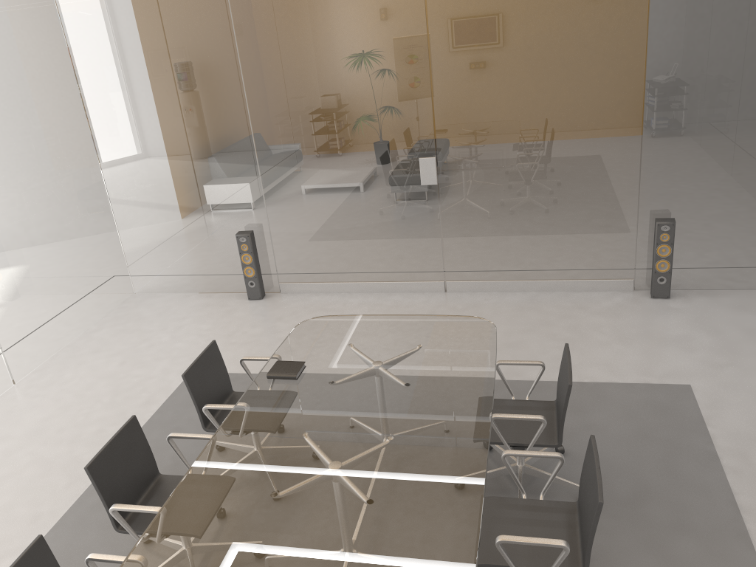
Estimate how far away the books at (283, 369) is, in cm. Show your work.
Edge pixels: (269, 370), (303, 370)
Physical size: about 20.0 cm
Size in pixels = 303 - 269 = 34 px
Focal length: about 650 px
Depth = focal length * physical size / size in pixels = 650 * 20.0 / 34 = 382.4 cm
